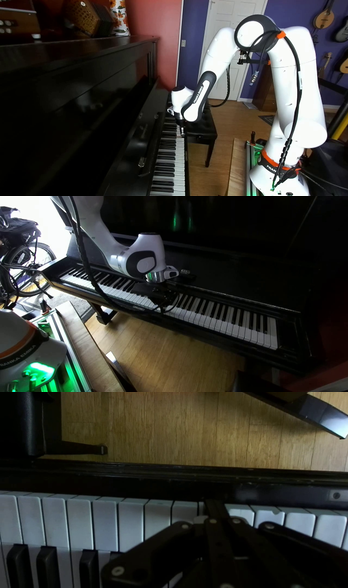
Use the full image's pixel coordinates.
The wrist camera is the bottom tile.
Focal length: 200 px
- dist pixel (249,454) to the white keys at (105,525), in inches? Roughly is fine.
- Roughly 32 inches in a straight line.
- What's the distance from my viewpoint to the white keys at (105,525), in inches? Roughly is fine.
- The camera is 7 inches from the white keys at (105,525).
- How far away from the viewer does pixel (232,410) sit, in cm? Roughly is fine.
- About 84 centimetres from the camera.
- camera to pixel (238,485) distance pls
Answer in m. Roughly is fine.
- 0.18 metres, roughly.
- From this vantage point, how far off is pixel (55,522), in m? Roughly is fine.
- I'd say 0.18 metres.
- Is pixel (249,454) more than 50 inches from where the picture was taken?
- no
